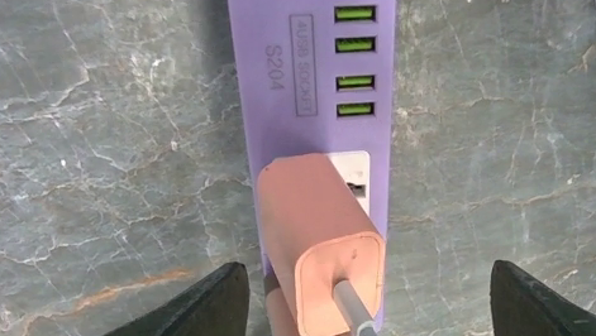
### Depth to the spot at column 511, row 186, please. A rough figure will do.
0.24 m

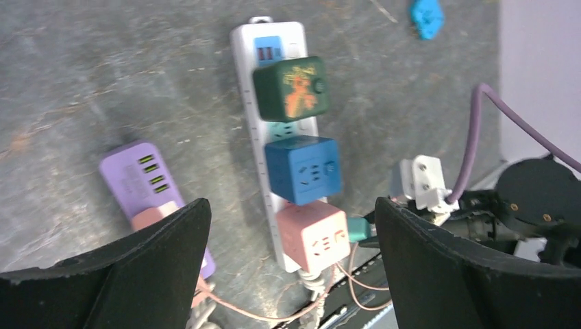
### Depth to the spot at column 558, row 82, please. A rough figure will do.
0.62 m

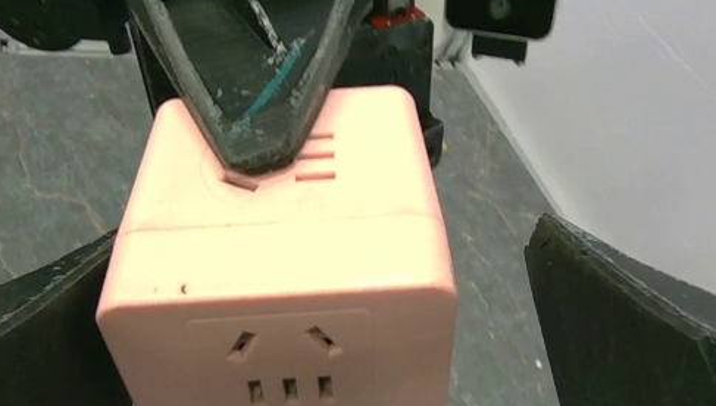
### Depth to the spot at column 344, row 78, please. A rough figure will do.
0.22 m

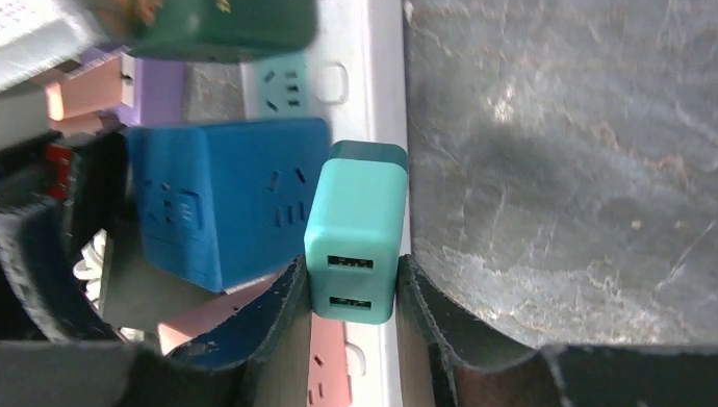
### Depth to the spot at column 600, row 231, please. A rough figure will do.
0.16 m

